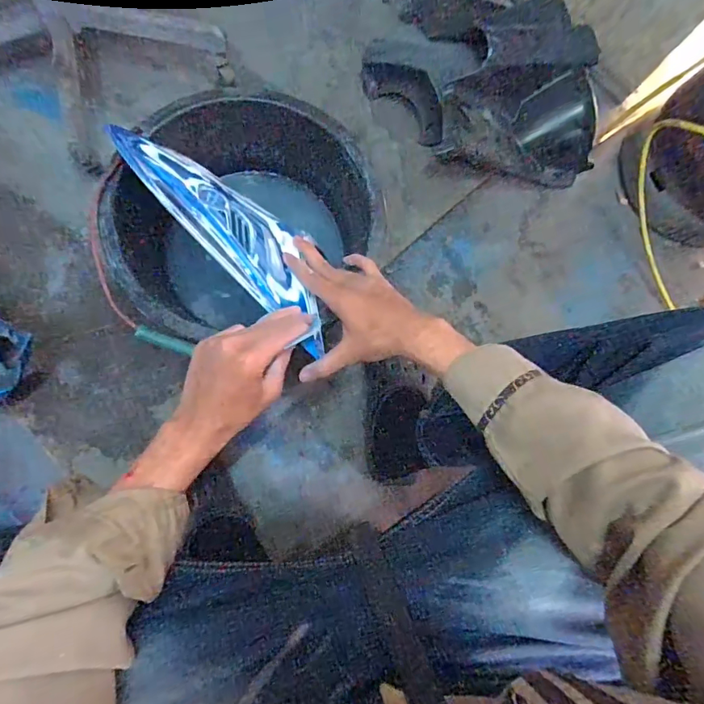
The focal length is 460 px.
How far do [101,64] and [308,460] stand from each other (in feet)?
2.450

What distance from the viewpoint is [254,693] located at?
358mm

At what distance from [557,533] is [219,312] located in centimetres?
49.0

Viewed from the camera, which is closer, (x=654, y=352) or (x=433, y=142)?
(x=654, y=352)

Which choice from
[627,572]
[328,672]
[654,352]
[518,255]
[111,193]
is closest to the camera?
[627,572]

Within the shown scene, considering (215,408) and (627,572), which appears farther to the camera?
(215,408)

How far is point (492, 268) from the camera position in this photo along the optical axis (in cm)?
88.1

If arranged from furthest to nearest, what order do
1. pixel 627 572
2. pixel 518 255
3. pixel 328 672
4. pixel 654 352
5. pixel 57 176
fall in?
pixel 518 255
pixel 57 176
pixel 654 352
pixel 328 672
pixel 627 572

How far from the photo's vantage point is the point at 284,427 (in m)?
0.780

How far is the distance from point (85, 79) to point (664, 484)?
963mm

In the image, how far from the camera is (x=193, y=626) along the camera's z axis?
0.378 metres

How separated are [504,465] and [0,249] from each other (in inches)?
33.09

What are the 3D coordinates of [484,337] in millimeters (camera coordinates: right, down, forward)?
(239, -26, 832)

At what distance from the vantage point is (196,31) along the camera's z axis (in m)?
0.785

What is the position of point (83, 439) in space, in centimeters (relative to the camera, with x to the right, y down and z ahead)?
(-42.1, 13.7, 72.7)

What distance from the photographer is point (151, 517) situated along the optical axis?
359 millimetres

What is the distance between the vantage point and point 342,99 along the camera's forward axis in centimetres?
87.1

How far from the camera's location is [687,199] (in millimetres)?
853

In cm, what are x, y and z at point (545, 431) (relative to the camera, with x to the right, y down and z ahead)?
(16.1, 6.6, 38.6)

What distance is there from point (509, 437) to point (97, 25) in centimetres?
88.0

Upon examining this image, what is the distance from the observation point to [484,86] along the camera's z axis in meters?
0.818

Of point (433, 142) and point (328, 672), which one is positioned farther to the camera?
point (433, 142)

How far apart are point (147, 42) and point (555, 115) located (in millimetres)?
735
